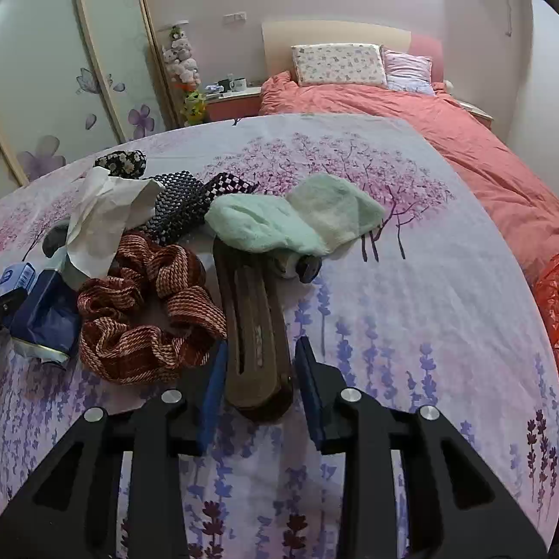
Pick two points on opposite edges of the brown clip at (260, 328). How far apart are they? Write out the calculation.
Actual size ≈ 2.7 cm
Edge pixels: (227, 331), (285, 326)
Size in pixels = √((285 - 227)² + (331 - 326)²) = 58 px
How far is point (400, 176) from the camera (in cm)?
21.1
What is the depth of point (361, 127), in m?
0.29
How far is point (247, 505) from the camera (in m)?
0.08
